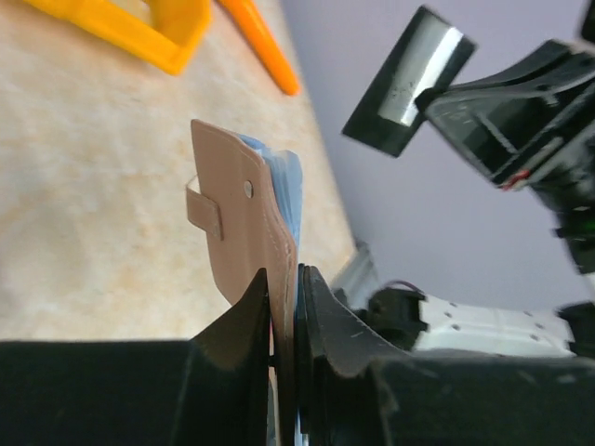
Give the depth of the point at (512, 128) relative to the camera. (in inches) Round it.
The depth is 11 inches.
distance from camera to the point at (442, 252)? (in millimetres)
It's about 836 millimetres away.
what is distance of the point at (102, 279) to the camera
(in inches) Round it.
The depth is 12 inches.
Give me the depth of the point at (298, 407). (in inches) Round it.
About 4 inches.
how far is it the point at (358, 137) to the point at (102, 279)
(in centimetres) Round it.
Looks like 22 centimetres.
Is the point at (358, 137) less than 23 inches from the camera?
yes
